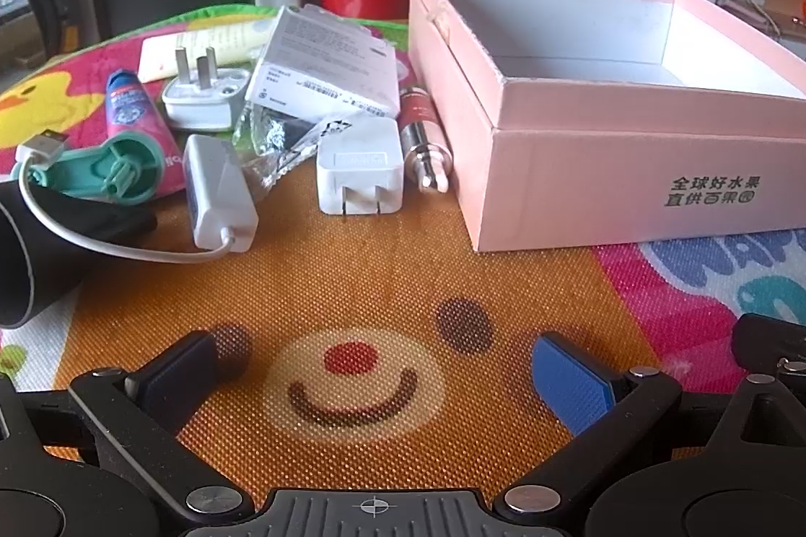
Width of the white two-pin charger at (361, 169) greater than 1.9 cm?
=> Yes.
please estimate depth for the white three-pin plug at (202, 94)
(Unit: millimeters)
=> About 261 mm.
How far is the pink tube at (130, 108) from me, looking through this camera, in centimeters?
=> About 26 cm.
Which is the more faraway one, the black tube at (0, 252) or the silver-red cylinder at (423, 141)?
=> The silver-red cylinder.
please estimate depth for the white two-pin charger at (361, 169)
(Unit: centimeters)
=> About 20 cm.
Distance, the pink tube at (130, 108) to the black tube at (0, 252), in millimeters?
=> About 122 mm.
